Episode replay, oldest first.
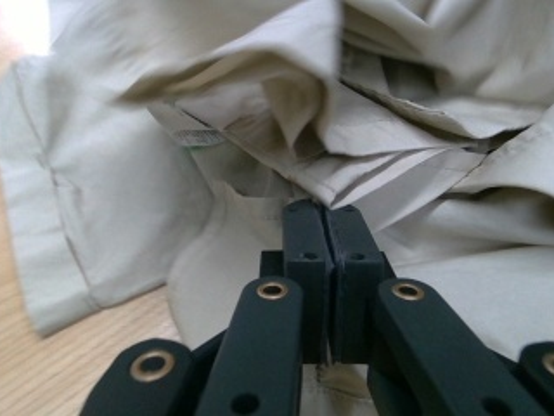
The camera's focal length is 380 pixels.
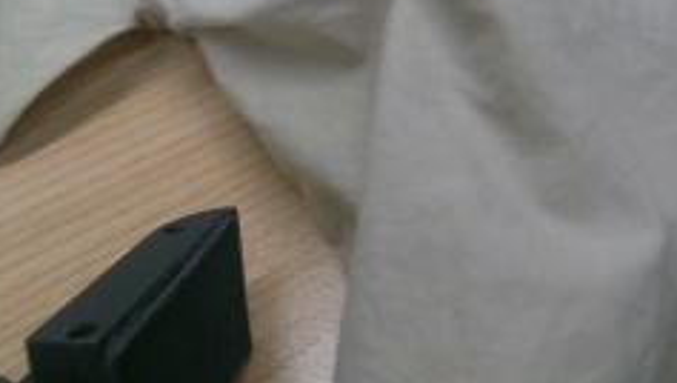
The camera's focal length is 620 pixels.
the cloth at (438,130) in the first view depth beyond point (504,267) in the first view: 27 millimetres
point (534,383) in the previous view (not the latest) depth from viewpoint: 53 millimetres
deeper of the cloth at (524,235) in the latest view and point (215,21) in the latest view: point (215,21) in the latest view
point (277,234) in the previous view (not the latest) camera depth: 125 millimetres
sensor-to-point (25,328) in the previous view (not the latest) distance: 129 millimetres
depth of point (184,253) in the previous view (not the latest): 131 millimetres
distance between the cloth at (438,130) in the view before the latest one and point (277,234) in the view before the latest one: 79 millimetres
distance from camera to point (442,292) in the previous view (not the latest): 113 millimetres
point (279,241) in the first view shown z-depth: 124 millimetres
